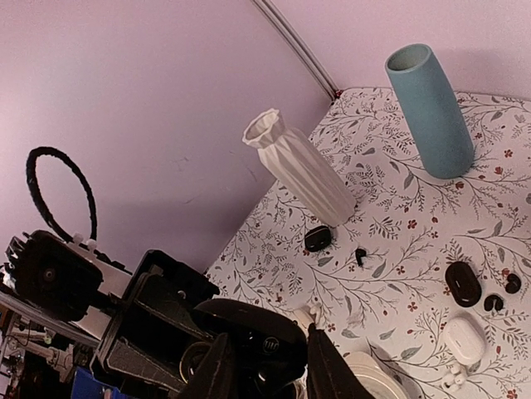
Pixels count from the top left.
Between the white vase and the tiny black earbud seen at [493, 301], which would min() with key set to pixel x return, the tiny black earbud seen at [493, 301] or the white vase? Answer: The white vase.
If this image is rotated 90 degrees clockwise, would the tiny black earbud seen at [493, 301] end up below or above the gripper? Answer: Below.
